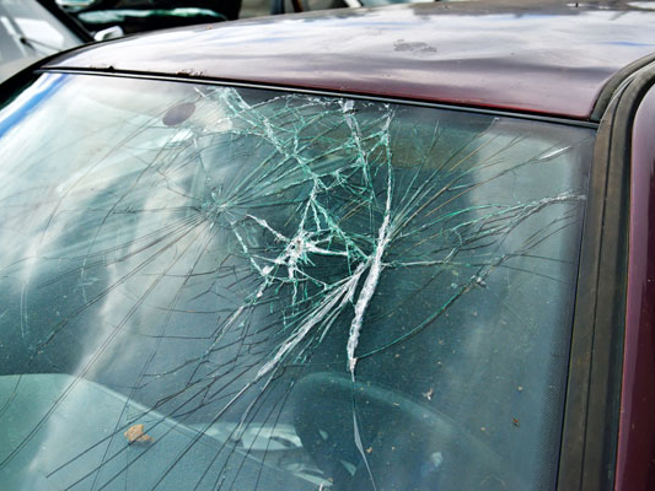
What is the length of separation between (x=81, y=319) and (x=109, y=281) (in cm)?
10

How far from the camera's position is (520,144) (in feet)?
3.96

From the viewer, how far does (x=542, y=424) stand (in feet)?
2.99

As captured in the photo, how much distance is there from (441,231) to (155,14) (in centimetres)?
557

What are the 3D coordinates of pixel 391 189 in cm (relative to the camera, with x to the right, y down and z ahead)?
(13, -11, 128)

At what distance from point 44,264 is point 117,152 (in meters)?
0.36

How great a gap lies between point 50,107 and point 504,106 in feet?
4.40

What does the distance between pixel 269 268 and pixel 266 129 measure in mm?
403

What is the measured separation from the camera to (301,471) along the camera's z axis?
0.98 metres

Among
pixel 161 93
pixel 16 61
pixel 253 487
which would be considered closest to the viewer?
pixel 253 487

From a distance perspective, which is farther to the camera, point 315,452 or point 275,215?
point 275,215

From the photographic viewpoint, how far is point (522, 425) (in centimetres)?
92

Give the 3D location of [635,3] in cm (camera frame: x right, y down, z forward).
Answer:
(102, -81, 215)

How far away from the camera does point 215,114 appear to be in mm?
1579

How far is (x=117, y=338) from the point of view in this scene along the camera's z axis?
1.23 m

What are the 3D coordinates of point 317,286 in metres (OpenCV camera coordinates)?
(-0.02, 0.08, 1.20)

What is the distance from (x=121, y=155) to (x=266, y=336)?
0.74m

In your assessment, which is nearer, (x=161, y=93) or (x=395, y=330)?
(x=395, y=330)

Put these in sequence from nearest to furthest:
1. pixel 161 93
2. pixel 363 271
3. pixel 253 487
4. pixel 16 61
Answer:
1. pixel 253 487
2. pixel 363 271
3. pixel 161 93
4. pixel 16 61

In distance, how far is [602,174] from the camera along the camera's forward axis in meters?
1.09

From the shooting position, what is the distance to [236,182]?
1.43 m

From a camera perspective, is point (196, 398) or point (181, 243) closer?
point (196, 398)

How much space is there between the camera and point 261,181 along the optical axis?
1.41 m
